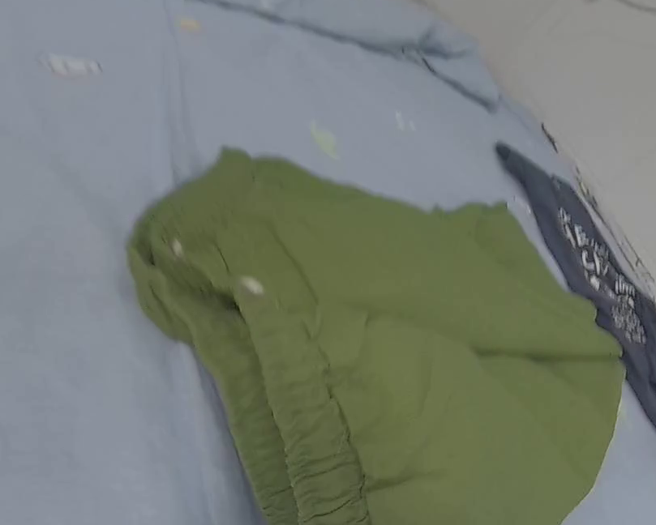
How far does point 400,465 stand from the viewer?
0.157m

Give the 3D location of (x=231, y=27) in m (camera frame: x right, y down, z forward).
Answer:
(-0.125, -0.302, 0.522)

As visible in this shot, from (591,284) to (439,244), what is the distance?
15.35 inches

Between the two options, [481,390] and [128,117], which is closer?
[481,390]

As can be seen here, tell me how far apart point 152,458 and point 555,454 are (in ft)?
0.790

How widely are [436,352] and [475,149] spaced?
1.825ft

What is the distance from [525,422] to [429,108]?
0.588m

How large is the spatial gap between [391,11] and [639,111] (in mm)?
668

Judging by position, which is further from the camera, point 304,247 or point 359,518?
point 304,247

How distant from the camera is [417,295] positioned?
0.266 metres

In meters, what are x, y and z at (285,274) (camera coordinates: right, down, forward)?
(-0.023, 0.006, 0.233)

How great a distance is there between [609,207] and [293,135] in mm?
913

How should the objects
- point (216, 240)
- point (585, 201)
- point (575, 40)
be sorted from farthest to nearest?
point (575, 40)
point (585, 201)
point (216, 240)

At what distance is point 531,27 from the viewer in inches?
48.19

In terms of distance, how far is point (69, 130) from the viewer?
274 mm

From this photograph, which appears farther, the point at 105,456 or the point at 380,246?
the point at 380,246

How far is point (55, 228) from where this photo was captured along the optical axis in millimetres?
218

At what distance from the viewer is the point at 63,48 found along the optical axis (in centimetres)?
33.7

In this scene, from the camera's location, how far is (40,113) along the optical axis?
0.895ft

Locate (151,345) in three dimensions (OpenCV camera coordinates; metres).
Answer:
(-0.089, 0.038, 0.201)

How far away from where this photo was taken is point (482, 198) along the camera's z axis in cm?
54.6

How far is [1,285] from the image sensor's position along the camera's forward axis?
18.3 cm

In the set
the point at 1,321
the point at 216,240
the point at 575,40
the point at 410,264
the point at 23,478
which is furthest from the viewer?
the point at 575,40
